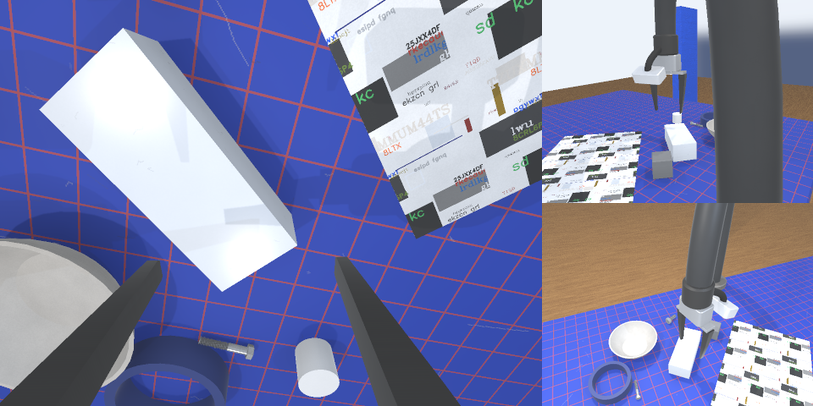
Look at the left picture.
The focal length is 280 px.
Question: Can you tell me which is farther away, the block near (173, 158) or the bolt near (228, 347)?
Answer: bolt

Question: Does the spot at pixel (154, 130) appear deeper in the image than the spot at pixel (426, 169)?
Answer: no

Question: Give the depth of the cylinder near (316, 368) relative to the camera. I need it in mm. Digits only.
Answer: 201

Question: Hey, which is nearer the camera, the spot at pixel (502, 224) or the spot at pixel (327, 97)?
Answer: spot at pixel (327, 97)

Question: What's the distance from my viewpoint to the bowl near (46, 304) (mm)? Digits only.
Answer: 203

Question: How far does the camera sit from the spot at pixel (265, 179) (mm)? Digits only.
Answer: 173

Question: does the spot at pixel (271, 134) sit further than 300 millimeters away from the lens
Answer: no

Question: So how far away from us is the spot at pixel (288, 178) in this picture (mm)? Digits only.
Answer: 173

